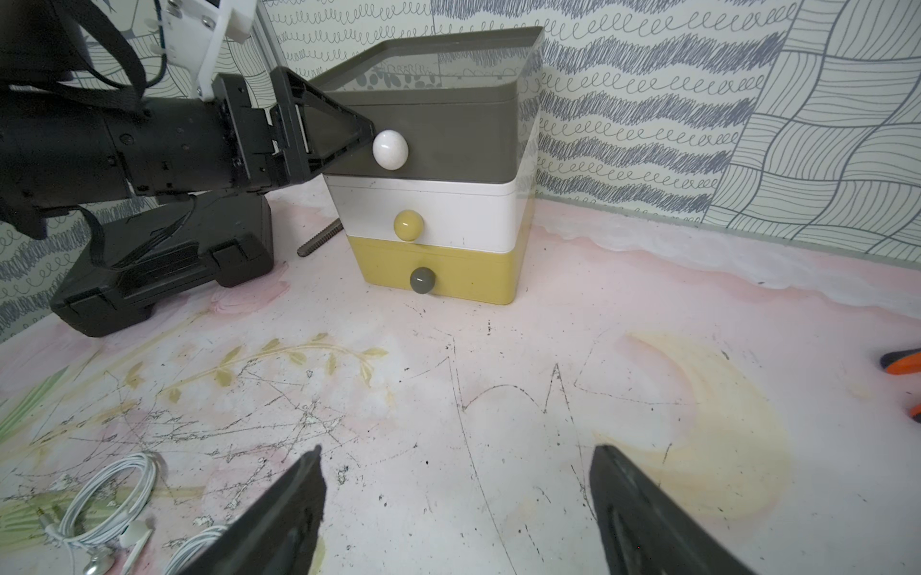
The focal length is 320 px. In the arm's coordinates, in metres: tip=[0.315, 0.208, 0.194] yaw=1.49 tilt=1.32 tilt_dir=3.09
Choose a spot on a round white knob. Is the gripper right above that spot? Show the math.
Round white knob: pixel (391, 148)
Where the gripper would land: below the picture
Gap right in the picture ≈ -0.054 m
Gap up in the picture ≈ 0.219 m
Picture right, in the arm's axes = (cos(yaw), sin(yaw)) = (cos(1.49), sin(1.49)) = (0.081, 0.997)
Picture up, in the arm's axes = (-sin(yaw), cos(yaw)) = (-0.997, 0.081)
Move = gap right × picture right + gap up × picture up = -0.054 × (0.081, 0.997) + 0.219 × (-0.997, 0.081) = (-0.223, -0.036) m
Target = tip + move = (0.315, 0.208) + (-0.223, -0.036) = (0.092, 0.172) m
Distance to move = √((-0.223)² + (-0.036)²) = 0.226 m
Lined up (within 0.02 m)? 0.226 ≥ 0.02, so no
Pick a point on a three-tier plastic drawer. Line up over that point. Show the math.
Three-tier plastic drawer: pixel (463, 219)
Where the gripper would land: below the picture
Gap right in the picture ≈ -0.001 m
Gap up in the picture ≈ 0.228 m
Picture right, in the arm's axes = (cos(yaw), sin(yaw)) = (cos(1.49), sin(1.49)) = (0.081, 0.997)
Picture up, in the arm's axes = (-sin(yaw), cos(yaw)) = (-0.997, 0.081)
Move = gap right × picture right + gap up × picture up = -0.001 × (0.081, 0.997) + 0.228 × (-0.997, 0.081) = (-0.227, 0.017) m
Target = tip + move = (0.315, 0.208) + (-0.227, 0.017) = (0.088, 0.225) m
Distance to move = √((-0.227)² + 0.017²) = 0.228 m
Lined up to begin with (within 0.02 m)? 0.228 ≥ 0.02, so no
